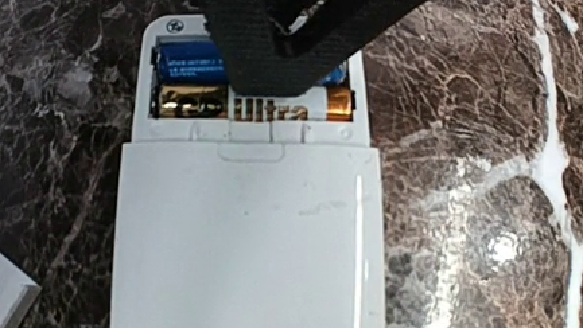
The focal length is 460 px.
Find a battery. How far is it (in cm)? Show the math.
Location: (178, 101)
Endpoints: (154, 104), (353, 104)
Apparent size = 353 - 154 = 199 px
Actual size ≈ 4.4 cm
Depth = focal length × actual size / apparent size = 460 × 4.4 / 199 = 10.2 cm
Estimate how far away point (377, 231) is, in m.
0.088
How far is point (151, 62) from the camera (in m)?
0.102
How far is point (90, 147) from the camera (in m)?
0.112
